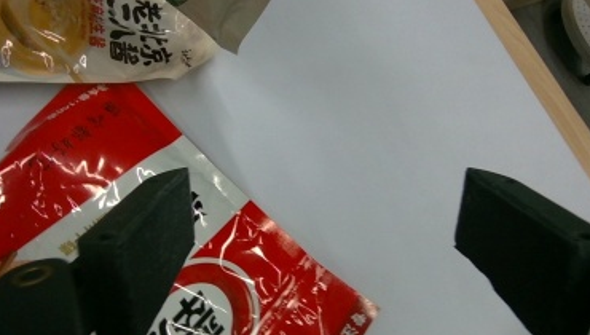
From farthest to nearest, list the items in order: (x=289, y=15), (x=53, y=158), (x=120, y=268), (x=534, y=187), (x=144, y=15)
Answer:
(x=534, y=187) → (x=289, y=15) → (x=144, y=15) → (x=53, y=158) → (x=120, y=268)

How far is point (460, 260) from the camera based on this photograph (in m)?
0.26

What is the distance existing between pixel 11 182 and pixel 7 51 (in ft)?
0.23

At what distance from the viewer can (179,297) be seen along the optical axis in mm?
183

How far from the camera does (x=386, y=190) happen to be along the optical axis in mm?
256

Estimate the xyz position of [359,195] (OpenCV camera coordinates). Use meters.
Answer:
(0.046, 0.020, 0.248)

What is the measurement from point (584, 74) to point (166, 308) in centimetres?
192.3

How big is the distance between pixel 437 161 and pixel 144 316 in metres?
0.26

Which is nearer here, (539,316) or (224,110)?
(539,316)

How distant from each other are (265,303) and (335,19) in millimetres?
233

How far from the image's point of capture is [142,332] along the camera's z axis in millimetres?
68

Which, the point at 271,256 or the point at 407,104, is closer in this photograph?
the point at 271,256

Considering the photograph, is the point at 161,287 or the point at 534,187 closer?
the point at 161,287

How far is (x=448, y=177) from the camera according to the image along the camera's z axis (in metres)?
0.28

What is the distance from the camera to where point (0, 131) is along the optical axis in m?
0.19

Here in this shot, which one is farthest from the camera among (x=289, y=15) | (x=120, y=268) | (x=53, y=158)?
(x=289, y=15)

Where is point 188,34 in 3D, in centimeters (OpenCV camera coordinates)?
(-7.1, -9.0, 23.2)

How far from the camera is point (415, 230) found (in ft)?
0.83

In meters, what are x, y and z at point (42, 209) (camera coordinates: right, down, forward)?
(-0.121, 0.020, 0.166)

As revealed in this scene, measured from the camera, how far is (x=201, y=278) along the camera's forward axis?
0.19 metres

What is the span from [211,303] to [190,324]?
0.01 meters

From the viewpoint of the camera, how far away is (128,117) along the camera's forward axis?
0.20m

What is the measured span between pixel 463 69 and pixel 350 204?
19.3 cm
